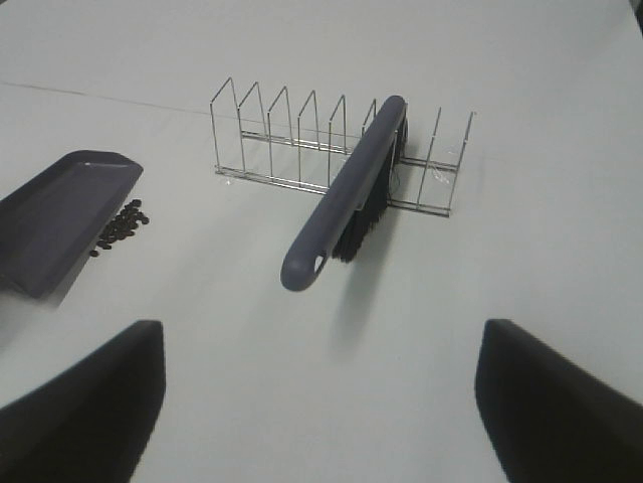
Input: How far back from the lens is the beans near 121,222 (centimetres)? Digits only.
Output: 58.5
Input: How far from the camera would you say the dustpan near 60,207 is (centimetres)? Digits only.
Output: 59.9
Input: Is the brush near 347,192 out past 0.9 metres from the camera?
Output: no
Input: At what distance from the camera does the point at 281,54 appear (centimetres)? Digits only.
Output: 83.0
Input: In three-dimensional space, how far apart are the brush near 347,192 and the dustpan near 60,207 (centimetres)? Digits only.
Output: 36.3
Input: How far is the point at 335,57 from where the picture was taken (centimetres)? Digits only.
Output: 82.4
